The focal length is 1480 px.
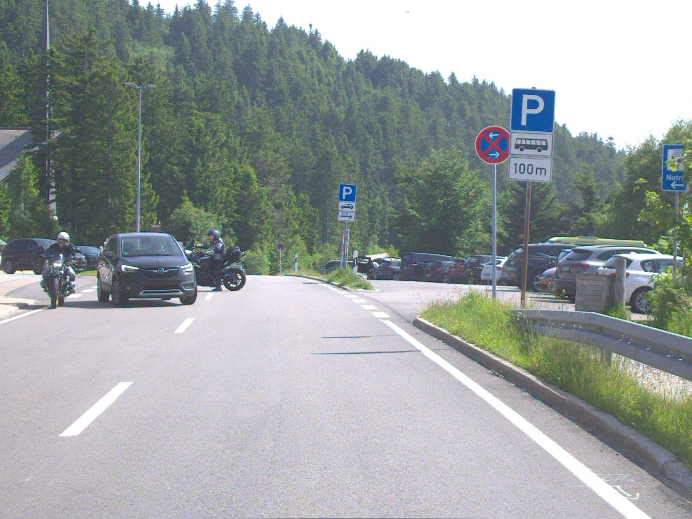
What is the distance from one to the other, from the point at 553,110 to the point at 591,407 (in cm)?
857

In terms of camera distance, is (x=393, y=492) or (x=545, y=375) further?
(x=545, y=375)

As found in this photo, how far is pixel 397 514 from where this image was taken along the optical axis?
815 cm

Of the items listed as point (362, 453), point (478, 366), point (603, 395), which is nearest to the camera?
point (362, 453)

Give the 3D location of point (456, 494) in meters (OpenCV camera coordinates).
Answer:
(0.66, 1.38, 8.78)

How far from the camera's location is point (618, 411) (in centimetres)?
1156

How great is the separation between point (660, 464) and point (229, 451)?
116 inches

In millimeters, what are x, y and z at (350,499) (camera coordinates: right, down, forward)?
(26, 1367, 8508)

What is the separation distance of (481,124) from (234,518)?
15.9m

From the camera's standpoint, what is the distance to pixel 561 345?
16134 millimetres

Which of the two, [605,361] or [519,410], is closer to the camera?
[519,410]

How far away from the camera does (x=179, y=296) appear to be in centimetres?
3189

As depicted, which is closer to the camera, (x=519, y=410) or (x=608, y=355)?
(x=519, y=410)

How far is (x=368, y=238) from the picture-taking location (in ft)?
147

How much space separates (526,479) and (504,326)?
9918 millimetres

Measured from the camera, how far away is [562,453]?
1047 centimetres

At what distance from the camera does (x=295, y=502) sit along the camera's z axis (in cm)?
846

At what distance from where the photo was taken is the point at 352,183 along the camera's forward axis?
5028 centimetres

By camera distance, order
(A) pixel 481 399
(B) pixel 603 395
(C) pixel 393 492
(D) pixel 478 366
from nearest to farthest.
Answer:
(C) pixel 393 492, (B) pixel 603 395, (A) pixel 481 399, (D) pixel 478 366

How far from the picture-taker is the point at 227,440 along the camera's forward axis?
10935mm

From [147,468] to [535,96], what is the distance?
11.9 m

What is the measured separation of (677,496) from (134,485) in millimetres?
3236

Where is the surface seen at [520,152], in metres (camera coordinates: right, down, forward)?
(2.71, -1.65, 23.03)
